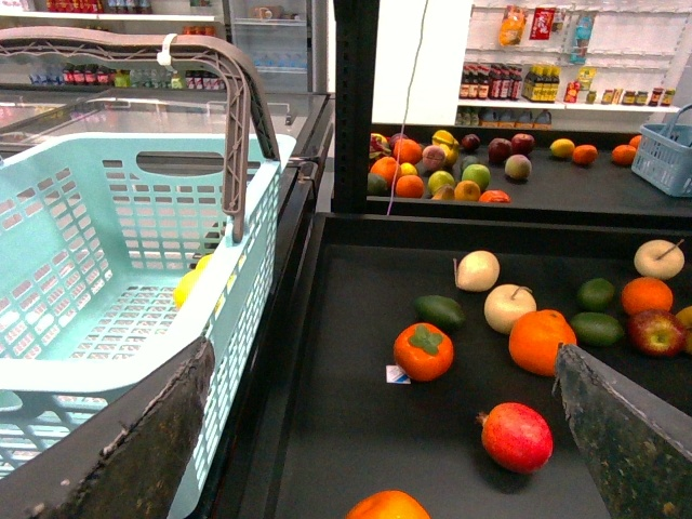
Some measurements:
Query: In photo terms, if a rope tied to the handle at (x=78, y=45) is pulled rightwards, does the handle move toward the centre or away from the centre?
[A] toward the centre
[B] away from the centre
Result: A
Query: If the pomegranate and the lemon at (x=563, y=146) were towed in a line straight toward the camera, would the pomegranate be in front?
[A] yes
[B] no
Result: A
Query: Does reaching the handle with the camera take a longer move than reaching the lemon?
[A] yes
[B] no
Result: B
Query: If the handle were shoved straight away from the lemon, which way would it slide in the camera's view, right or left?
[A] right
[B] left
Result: B
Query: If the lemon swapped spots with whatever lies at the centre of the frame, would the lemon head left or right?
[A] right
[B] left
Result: B
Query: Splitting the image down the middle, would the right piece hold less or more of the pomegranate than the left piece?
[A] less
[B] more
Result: B
